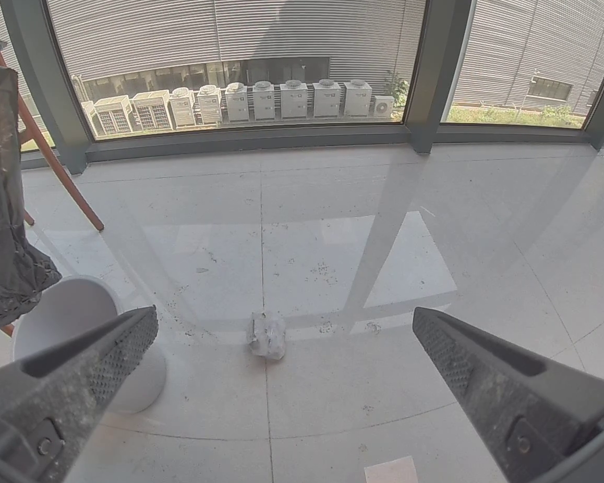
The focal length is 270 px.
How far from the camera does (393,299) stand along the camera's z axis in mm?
669

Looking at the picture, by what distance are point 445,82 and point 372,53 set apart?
0.29 meters

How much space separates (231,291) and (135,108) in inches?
33.05

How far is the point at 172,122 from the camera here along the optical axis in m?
0.96

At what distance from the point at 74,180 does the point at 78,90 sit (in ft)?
1.23

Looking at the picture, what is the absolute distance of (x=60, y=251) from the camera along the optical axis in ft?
2.27

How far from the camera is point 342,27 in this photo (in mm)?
755

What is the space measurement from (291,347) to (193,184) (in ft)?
2.06

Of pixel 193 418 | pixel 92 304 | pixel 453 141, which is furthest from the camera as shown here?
pixel 453 141

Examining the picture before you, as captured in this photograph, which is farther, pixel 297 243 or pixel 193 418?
pixel 297 243

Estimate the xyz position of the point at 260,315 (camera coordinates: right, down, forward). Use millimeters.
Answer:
(-86, 156, 569)

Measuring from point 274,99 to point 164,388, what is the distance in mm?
986

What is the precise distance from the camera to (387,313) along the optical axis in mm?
648

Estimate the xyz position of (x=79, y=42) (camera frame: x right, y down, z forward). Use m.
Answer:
(-0.827, -0.685, 0.625)

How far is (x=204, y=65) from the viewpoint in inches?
31.59

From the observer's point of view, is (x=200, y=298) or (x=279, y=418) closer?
(x=279, y=418)

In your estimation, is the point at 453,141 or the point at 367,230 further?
the point at 453,141

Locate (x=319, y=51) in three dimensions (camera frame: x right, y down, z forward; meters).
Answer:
(0.073, -0.673, 0.819)

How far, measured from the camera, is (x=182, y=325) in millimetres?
610

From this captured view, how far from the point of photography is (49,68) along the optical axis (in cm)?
59.8

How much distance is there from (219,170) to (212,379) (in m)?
0.69

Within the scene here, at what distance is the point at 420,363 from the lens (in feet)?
1.89

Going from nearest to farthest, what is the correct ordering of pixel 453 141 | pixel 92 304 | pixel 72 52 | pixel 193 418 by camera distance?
pixel 92 304 < pixel 193 418 < pixel 72 52 < pixel 453 141
